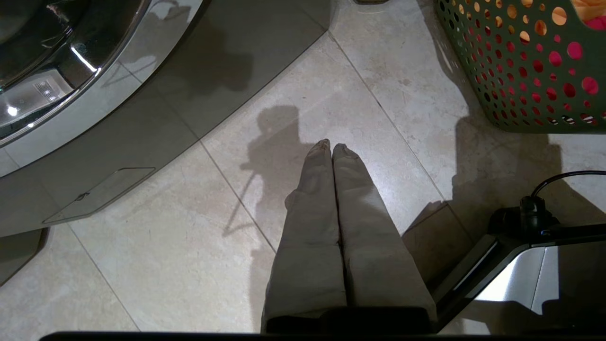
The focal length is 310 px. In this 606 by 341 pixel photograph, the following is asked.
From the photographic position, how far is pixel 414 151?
1.965ft

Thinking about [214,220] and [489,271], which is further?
[214,220]

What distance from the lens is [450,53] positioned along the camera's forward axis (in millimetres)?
585

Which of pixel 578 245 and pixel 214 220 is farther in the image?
pixel 214 220

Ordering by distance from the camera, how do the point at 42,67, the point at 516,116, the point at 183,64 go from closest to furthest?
the point at 42,67 → the point at 183,64 → the point at 516,116

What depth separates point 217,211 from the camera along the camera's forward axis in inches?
24.58

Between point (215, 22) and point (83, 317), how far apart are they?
69.1 centimetres

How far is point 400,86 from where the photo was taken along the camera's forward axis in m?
0.59

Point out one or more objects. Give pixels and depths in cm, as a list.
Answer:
- basket [497,71]: 46.9 cm

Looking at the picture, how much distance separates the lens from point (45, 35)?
22.7 cm

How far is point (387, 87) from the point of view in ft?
1.95

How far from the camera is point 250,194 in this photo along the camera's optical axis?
62.0 cm

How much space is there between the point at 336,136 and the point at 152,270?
0.47 metres

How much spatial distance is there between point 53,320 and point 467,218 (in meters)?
0.89

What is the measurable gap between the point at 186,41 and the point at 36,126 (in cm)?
14.5

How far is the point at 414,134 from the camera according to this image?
1.961ft

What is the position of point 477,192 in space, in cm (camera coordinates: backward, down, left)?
(-60.0, 3.8, -34.5)

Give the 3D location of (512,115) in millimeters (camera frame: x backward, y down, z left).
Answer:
(-498, -94, -344)
